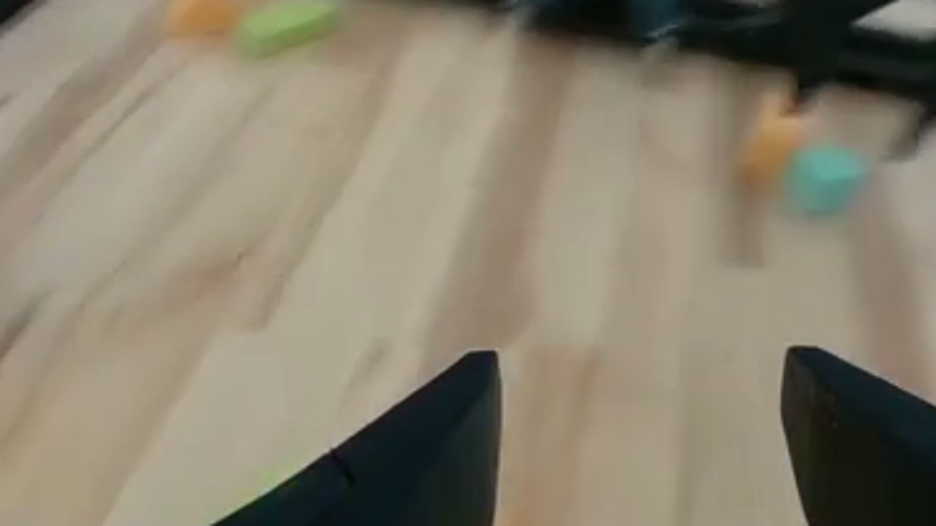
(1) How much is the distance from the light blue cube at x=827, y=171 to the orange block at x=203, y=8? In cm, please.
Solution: 41.6 cm
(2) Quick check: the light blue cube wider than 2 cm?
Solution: Yes
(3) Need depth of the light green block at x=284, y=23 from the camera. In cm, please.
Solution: 54.1 cm
